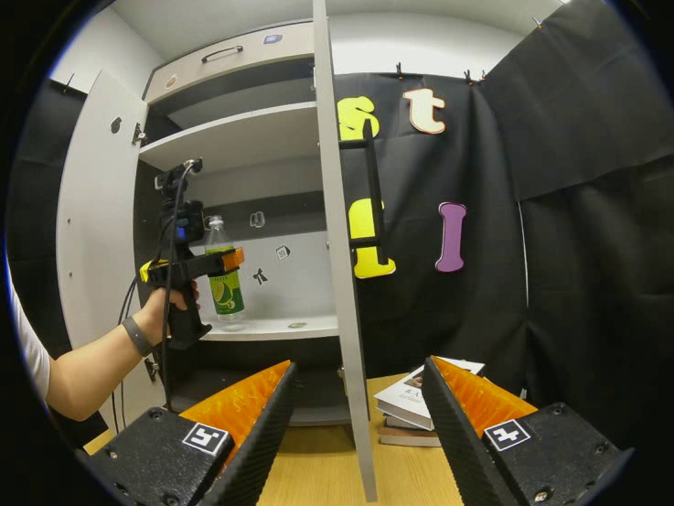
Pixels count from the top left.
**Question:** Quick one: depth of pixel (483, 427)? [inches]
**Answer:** approx. 2.7 inches

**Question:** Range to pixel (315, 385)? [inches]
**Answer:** approx. 22.5 inches

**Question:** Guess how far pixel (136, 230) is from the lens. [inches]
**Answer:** approx. 20.0 inches

